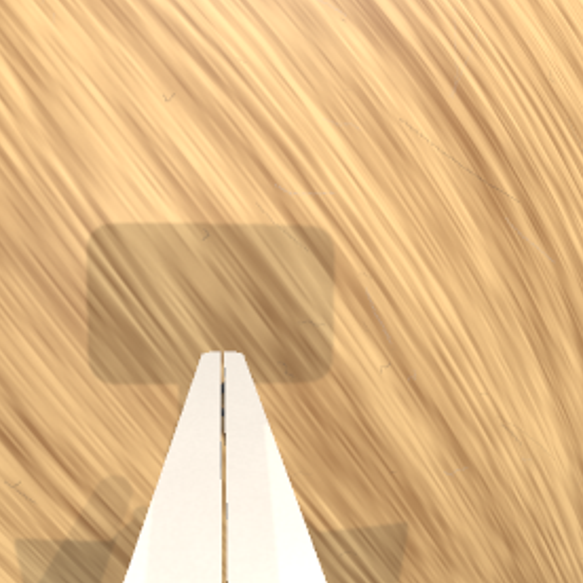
Input: which is nearer, the spot at pixel (366, 527) or the spot at pixel (41, 178)
Output: spot at pixel (41, 178)
Input: What's the camera's distance to the spot at pixel (51, 510), in inches? Roughly is fine. Number only.
Output: 6
Input: Distance between the spot at pixel (370, 406) and the spot at pixel (269, 146) please
Answer in inches. Roughly is fine. Number only.
Output: 3
Input: If I drew a straight line from the spot at pixel (366, 527) to the spot at pixel (41, 178), how long would it be, in inches? Roughly is fine. Number only.
Output: 6
